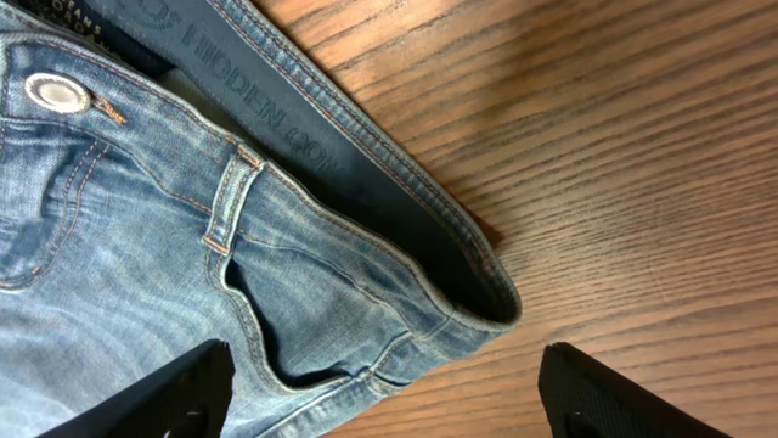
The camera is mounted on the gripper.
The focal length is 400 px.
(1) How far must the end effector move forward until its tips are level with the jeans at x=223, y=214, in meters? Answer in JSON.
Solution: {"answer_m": 0.076}
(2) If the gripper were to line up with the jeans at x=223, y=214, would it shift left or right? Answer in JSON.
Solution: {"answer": "left"}
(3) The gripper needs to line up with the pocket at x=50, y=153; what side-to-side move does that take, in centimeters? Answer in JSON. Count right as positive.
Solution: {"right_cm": -14.1}
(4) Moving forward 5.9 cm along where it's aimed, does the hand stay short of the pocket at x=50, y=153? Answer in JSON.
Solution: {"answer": true}
